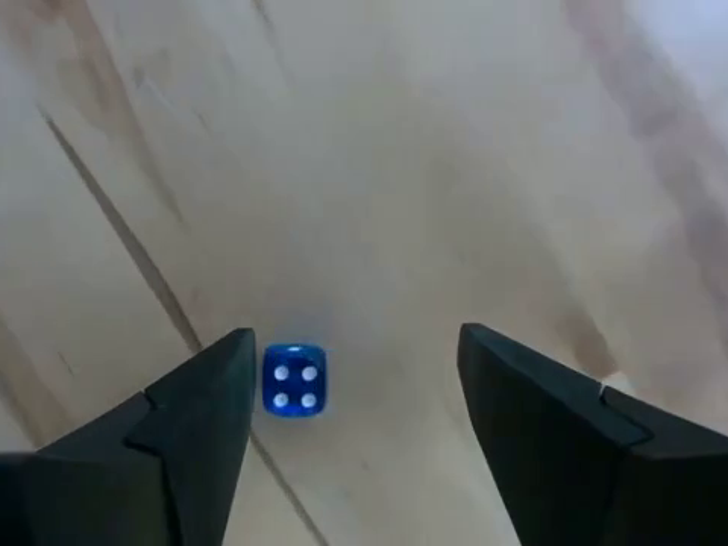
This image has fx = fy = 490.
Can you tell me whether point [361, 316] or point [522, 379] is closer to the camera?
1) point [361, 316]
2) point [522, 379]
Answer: 2)
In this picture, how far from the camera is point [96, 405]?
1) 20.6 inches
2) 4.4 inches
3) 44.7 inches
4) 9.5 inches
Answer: 2)
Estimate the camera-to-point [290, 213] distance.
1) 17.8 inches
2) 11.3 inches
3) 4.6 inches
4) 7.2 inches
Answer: 3)
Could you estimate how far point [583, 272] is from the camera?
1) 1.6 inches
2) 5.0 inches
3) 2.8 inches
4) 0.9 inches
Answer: 2)
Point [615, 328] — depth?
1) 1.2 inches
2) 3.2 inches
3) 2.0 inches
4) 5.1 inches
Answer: 4)
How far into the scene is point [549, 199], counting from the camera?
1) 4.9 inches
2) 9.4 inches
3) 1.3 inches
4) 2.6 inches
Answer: 1)
